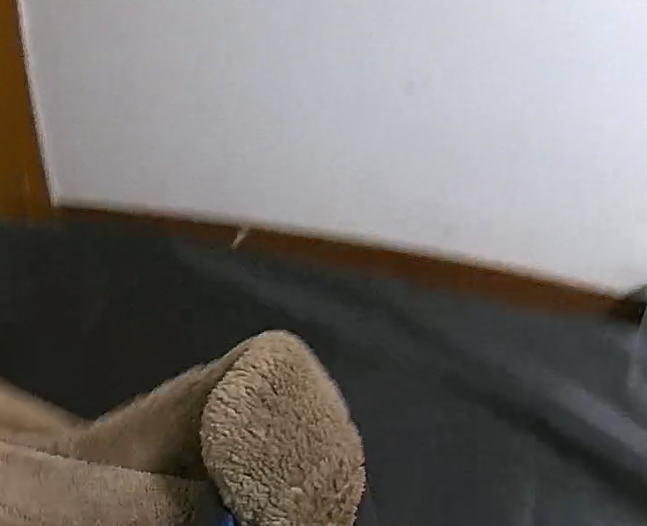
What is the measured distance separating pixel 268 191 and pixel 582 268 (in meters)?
0.98

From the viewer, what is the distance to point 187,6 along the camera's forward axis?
4.508 ft

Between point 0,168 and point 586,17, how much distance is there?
173.2 centimetres

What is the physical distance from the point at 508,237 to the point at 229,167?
0.85m

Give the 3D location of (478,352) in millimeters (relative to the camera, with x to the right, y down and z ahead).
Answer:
(88, 49, 301)

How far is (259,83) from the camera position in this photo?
1475mm

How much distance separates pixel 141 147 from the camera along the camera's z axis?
164.6cm

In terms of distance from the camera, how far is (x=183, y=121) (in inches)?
62.00

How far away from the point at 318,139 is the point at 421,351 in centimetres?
129.6

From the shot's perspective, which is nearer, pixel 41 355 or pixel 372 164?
pixel 41 355

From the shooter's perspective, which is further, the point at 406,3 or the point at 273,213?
the point at 273,213

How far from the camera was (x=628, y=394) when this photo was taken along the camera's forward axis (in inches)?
10.67

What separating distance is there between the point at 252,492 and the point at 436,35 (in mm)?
1403

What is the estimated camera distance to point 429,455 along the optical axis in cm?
23.9

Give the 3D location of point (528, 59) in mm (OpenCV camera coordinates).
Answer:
(525, -530, 1283)

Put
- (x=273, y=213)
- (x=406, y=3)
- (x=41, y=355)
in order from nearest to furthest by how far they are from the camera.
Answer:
1. (x=41, y=355)
2. (x=406, y=3)
3. (x=273, y=213)

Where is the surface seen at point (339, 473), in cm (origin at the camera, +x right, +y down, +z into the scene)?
(0.3, 3.9, 9.7)

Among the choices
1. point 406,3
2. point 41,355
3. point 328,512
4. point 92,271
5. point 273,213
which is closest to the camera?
point 328,512

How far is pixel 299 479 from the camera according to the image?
0.10 metres

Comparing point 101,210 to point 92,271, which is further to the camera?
point 101,210

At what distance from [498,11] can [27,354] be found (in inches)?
52.11

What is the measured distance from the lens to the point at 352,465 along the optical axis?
0.325ft

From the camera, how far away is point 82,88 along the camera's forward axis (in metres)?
1.55
